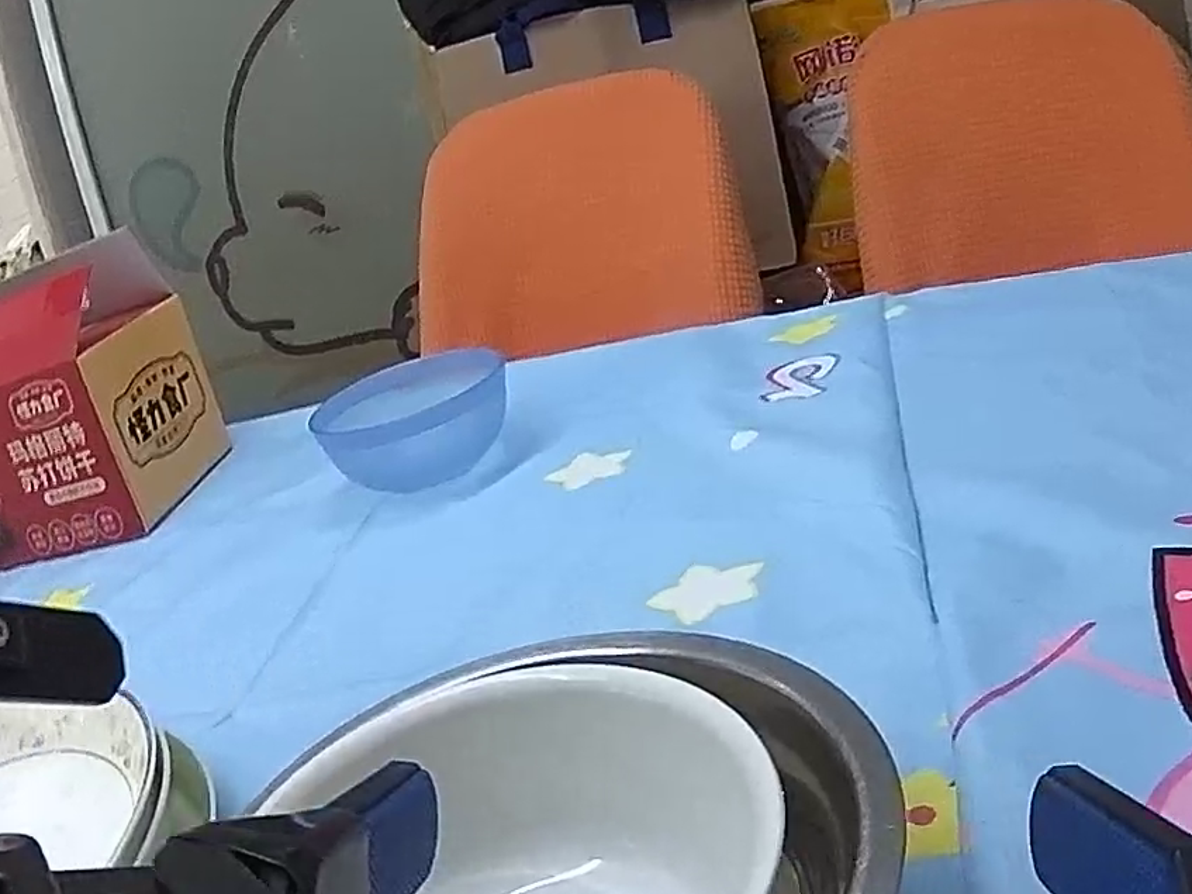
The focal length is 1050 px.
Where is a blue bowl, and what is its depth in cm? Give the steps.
Position in the image: (411, 420)
Edge pixels: (326, 454), (506, 398)
Span in the image = sqrt((506 - 326)**2 + (454 - 398)**2) = 189 px
Physical span ~ 8.8 cm
Distance from the camera = focal length * physical span / span in the image = 1050 * 8.8 / 189 = 48.9 cm
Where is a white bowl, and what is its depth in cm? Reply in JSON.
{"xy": [587, 852], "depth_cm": 22.9}
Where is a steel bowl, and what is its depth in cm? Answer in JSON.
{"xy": [840, 796], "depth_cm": 17.3}
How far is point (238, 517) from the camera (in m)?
0.510
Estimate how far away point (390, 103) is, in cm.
148.7
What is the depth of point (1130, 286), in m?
0.527
